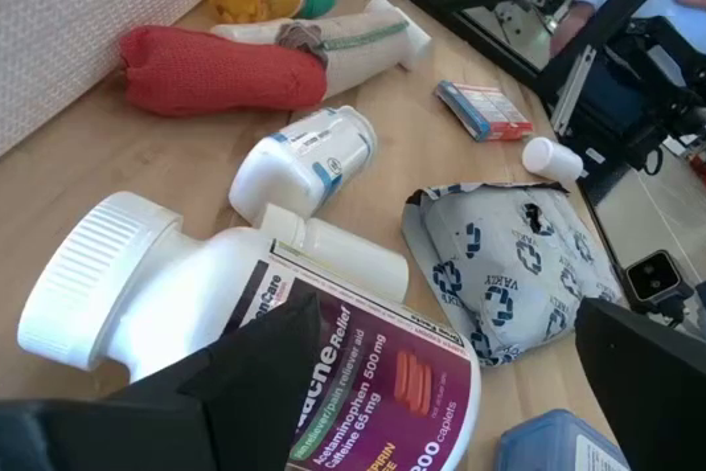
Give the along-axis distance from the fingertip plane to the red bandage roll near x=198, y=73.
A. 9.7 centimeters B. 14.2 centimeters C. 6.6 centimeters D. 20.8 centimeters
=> B. 14.2 centimeters
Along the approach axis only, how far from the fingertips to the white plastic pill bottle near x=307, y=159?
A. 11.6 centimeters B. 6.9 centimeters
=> A. 11.6 centimeters
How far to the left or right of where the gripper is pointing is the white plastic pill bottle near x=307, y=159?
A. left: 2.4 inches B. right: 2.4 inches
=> A. left: 2.4 inches
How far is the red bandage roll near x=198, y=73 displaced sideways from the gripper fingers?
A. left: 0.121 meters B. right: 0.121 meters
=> A. left: 0.121 meters
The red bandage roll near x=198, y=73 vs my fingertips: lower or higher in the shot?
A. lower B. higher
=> B. higher
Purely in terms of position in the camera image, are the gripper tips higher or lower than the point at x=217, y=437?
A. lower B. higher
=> B. higher
